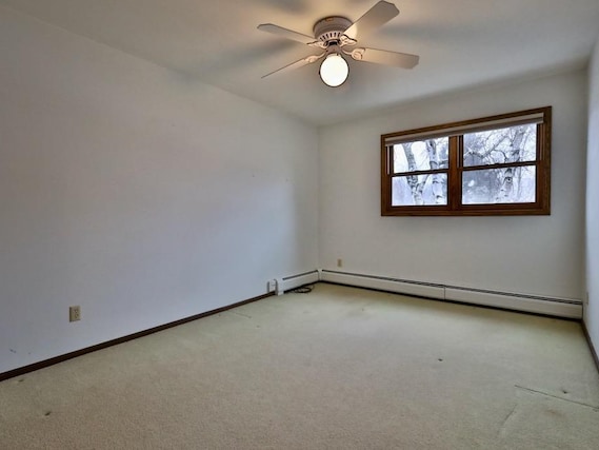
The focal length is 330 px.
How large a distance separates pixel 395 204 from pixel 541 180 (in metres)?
1.55

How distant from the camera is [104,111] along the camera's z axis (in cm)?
259

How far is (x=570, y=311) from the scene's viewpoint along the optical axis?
3065mm

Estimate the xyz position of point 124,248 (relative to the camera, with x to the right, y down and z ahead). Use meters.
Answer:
(-1.44, 0.19, 2.73)

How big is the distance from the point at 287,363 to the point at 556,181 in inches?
119

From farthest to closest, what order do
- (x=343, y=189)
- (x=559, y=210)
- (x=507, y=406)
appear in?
(x=343, y=189)
(x=559, y=210)
(x=507, y=406)

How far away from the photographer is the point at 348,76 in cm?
306

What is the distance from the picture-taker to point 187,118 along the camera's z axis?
317cm

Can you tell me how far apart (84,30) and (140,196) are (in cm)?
125

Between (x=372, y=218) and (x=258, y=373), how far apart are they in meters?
2.77

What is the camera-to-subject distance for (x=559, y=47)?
2.57m

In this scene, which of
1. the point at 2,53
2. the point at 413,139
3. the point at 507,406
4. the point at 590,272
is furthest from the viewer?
the point at 413,139

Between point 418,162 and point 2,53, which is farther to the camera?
point 418,162

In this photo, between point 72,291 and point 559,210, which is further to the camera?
point 559,210

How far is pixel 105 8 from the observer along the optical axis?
2.10 meters

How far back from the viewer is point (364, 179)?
4.47m

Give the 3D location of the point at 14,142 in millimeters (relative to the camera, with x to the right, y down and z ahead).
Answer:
(-1859, -535, 2159)

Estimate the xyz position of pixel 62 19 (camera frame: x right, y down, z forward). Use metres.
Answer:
(-1.60, -1.39, 2.23)

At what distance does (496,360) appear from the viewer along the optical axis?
2311 mm

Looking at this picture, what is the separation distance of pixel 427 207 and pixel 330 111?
67.1 inches

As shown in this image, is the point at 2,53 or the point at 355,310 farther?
the point at 355,310

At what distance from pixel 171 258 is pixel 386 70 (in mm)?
2612

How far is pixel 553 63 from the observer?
2.86 m
